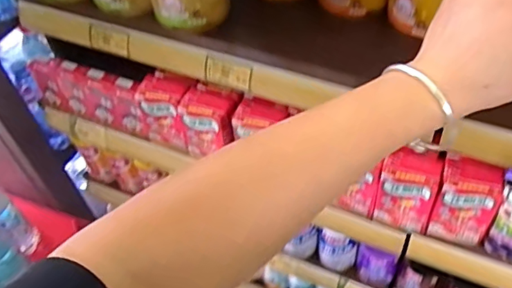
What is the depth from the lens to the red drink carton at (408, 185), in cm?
60.3
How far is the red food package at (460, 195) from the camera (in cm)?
59.0
